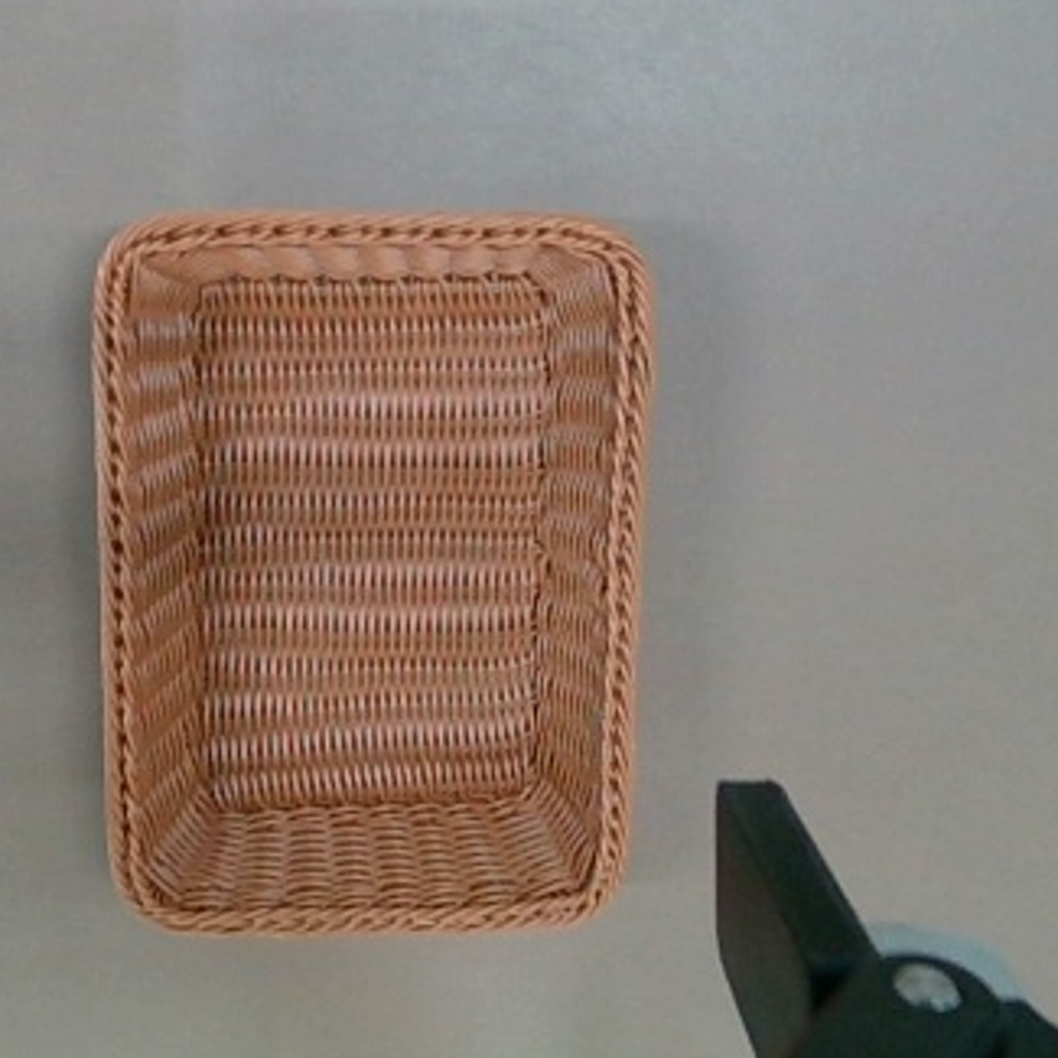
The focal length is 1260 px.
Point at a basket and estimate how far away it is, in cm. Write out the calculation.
Pixel: (375, 418)
Opposite edges: (372, 216), (372, 929)
Span in pixels = 929 - 216 = 713 px
Physical span: about 33.4 cm
Distance from the camera = focal length * physical span / span in pixels = 1260 * 33.4 / 713 = 59.0 cm
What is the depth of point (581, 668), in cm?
60.5
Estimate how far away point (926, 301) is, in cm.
61.3
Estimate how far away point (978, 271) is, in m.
0.61
